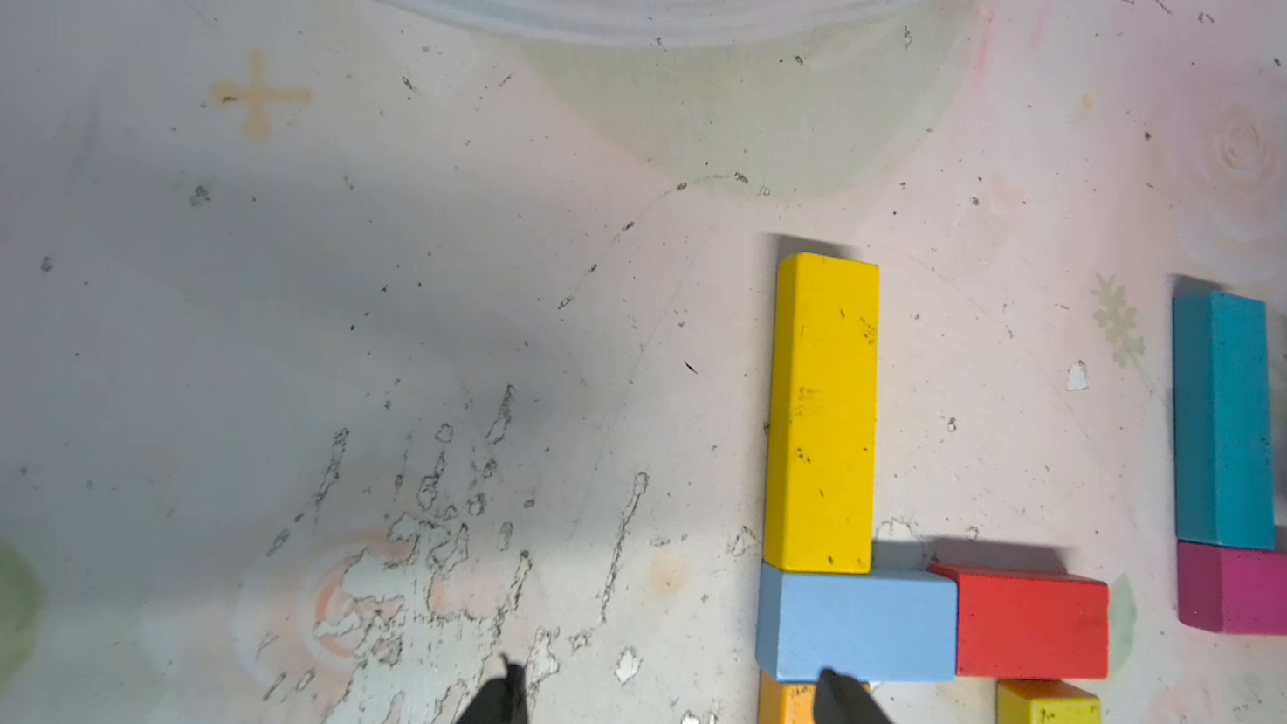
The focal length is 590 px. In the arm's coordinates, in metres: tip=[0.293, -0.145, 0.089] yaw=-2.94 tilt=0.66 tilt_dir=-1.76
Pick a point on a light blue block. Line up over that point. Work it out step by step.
Light blue block: at (870, 625)
Going straight down, the gripper lands at: (597, 561)
Offset right in the image ~ 0.079 m
Offset up in the image ~ -0.019 m
Image right, in the arm's axes = (cos(yaw), sin(yaw)) = (cos(-2.94), sin(-2.94)) = (-0.980, -0.200)
Image up, in the arm's axes = (-sin(yaw), cos(yaw)) = (0.200, -0.980)
Move = offset right * image right + offset up * image up = 0.079 * (-0.980, -0.200) + (-0.019) * (0.200, -0.980) = (-0.081, 0.003) m
New position = tip + move = (0.293, -0.145) + (-0.081, 0.003) = (0.212, -0.142) m
Distance to move = sqrt((-0.081)**2 + 0.003**2) = 0.081 m
Already lined up (within 0.02 m)? 0.081 >= 0.02, so no
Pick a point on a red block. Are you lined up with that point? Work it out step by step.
Red block: at (1032, 617)
Going straight down, the gripper lands at: (597, 561)
Offset right in the image ~ 0.138 m
Offset up in the image ~ -0.022 m
Image right, in the arm's axes = (cos(yaw), sin(yaw)) = (cos(-2.94), sin(-2.94)) = (-0.980, -0.200)
Image up, in the arm's axes = (-sin(yaw), cos(yaw)) = (0.200, -0.980)
Move = offset right * image right + offset up * image up = 0.138 * (-0.980, -0.200) + (-0.022) * (0.200, -0.980) = (-0.140, -0.006) m
New position = tip + move = (0.293, -0.145) + (-0.140, -0.006) = (0.153, -0.151) m
Distance to move = sqrt((-0.140)**2 + (-0.006)**2) = 0.140 m
Lined up (within 0.02 m)? 0.140 >= 0.02, so no
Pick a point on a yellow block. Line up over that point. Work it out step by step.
Yellow block: at (817, 538)
Going straight down, the gripper lands at: (597, 561)
Offset right in the image ~ 0.062 m
Offset up in the image ~ 0.006 m
Image right, in the arm's axes = (cos(yaw), sin(yaw)) = (cos(-2.94), sin(-2.94)) = (-0.980, -0.200)
Image up, in the arm's axes = (-sin(yaw), cos(yaw)) = (0.200, -0.980)
Move = offset right * image right + offset up * image up = 0.062 * (-0.980, -0.200) + 0.006 * (0.200, -0.980) = (-0.060, -0.018) m
New position = tip + move = (0.293, -0.145) + (-0.060, -0.018) = (0.233, -0.163) m
Distance to move = sqrt((-0.060)**2 + (-0.018)**2) = 0.063 m
Already lined up (within 0.02 m)? 0.063 >= 0.02, so no
